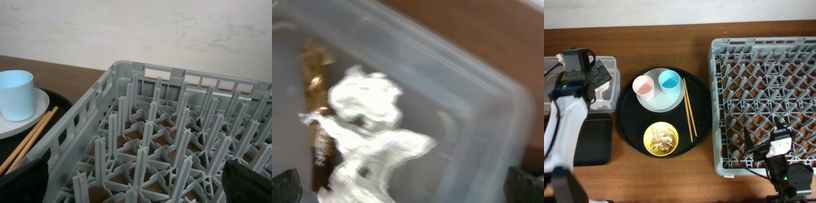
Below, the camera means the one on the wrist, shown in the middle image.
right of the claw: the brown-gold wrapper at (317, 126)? nope
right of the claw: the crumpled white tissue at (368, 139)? nope
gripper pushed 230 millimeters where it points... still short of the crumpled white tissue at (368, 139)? nope
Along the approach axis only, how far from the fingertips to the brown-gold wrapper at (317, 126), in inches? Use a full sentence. Along the tool axis, the brown-gold wrapper at (317, 126) sits beyond the tool tip by 4.6 inches.
